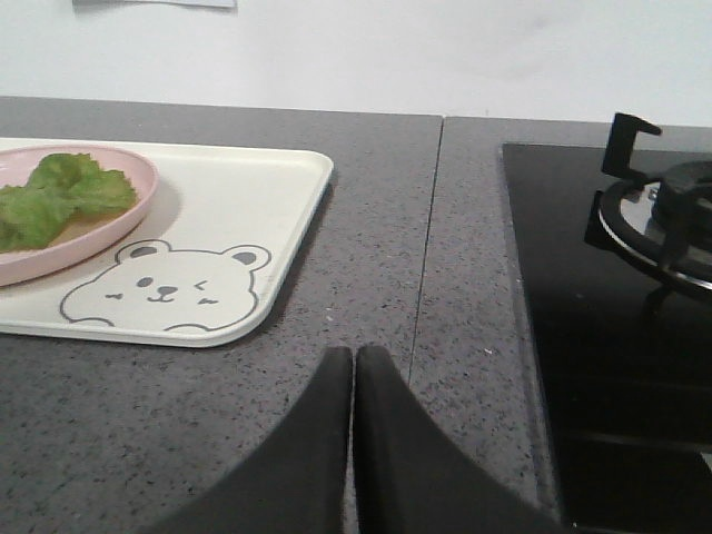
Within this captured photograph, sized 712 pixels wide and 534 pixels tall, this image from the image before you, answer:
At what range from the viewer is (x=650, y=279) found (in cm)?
33.7

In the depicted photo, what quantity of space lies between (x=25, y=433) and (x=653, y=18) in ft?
2.09

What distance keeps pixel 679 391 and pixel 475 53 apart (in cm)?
45.2

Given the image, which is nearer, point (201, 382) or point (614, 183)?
point (201, 382)

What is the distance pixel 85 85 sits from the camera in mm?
707

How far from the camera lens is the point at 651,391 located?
25.8 centimetres

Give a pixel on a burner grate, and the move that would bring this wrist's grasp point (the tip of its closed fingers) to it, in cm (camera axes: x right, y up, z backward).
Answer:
(656, 217), offset (20.9, 5.1, -26.5)

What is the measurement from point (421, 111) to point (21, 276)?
461 millimetres

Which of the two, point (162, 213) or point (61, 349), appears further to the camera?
point (162, 213)

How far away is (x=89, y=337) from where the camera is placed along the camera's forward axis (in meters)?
0.29

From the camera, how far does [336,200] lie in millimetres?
453

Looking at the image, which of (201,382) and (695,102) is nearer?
(201,382)

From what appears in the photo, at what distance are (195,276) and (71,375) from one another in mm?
96

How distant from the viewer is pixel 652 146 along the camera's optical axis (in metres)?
0.55

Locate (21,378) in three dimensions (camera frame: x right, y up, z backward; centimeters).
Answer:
(-16.4, -6.5, -27.7)

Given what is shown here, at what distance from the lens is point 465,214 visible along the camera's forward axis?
430 millimetres

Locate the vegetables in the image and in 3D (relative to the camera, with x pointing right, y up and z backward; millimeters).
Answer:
(56,195), at (-210, 37, -395)

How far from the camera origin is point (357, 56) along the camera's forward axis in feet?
2.08

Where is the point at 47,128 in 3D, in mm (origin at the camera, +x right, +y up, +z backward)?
(-338, 131, -616)
